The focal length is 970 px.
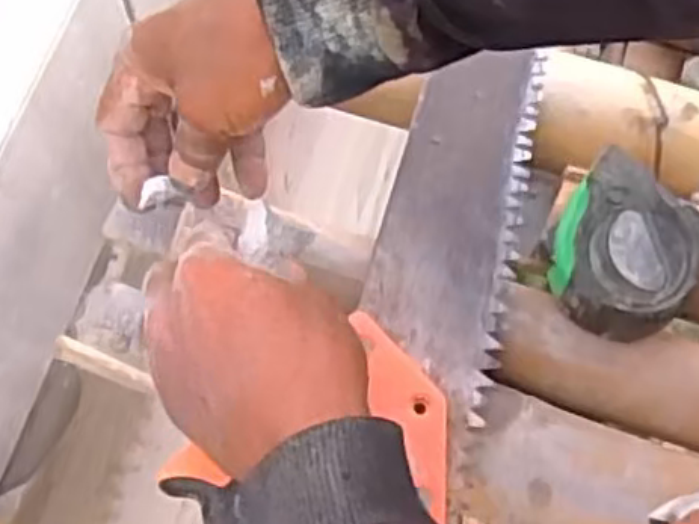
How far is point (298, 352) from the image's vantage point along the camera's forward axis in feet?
1.166

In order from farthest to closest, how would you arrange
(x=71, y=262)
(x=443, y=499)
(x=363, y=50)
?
(x=71, y=262) → (x=443, y=499) → (x=363, y=50)

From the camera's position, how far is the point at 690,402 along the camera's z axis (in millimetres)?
484

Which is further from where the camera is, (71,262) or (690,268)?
(71,262)

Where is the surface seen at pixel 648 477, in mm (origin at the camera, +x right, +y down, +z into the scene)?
(144, 104, 468)

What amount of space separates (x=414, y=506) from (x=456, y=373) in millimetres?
140

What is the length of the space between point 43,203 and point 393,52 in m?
0.285

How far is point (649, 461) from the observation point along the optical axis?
1.555 feet

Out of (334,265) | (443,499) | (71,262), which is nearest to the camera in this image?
(443,499)

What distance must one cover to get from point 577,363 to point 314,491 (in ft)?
0.703

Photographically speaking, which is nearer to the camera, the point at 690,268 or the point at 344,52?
the point at 344,52

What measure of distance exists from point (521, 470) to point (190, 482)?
0.508 feet

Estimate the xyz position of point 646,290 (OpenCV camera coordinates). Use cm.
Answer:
(14.4, 1.4, 46.8)

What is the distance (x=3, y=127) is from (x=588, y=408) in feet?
1.114

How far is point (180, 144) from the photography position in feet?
1.401

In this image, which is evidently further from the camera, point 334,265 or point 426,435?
point 334,265

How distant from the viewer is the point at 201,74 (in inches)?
15.33

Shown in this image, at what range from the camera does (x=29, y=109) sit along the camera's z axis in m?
0.529

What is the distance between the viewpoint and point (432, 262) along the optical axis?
0.488 m

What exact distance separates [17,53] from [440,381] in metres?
0.285

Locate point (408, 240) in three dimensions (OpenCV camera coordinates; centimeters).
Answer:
(3.0, -1.1, 49.2)

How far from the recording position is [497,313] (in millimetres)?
479

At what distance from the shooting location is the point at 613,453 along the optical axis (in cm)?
47.3
